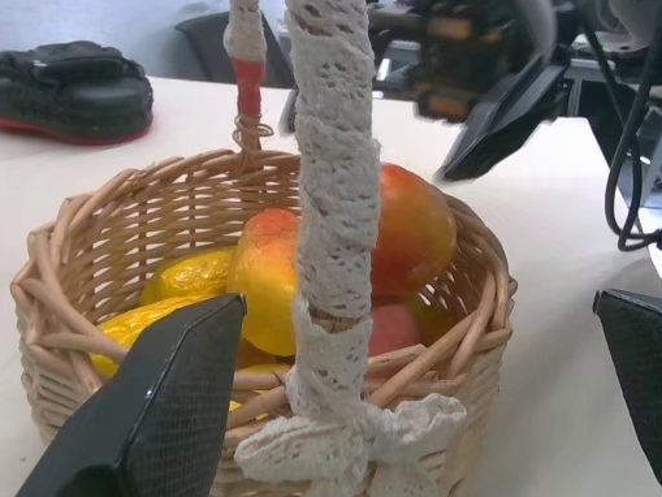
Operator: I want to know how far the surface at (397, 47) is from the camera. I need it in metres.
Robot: 0.229
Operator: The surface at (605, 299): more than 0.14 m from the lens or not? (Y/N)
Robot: N
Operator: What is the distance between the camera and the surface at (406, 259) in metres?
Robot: 0.213
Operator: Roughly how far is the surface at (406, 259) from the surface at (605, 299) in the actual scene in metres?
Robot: 0.119
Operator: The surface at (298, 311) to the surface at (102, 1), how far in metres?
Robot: 0.922
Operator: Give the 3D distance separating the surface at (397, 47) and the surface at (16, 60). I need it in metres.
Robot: 0.518
